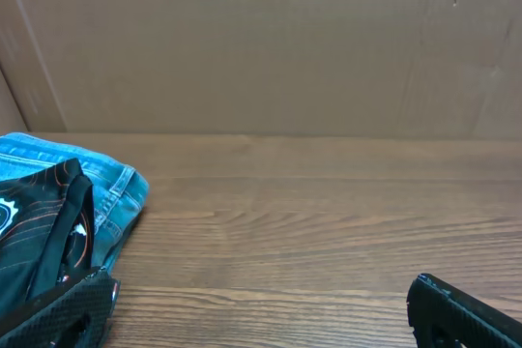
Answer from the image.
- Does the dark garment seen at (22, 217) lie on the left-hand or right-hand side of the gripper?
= left
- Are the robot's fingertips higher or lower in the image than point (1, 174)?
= lower
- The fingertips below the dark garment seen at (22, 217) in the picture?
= yes
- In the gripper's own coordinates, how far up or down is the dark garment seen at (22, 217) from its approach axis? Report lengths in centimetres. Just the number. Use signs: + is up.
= -6.7
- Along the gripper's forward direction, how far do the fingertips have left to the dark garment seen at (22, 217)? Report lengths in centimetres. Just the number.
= 13.5
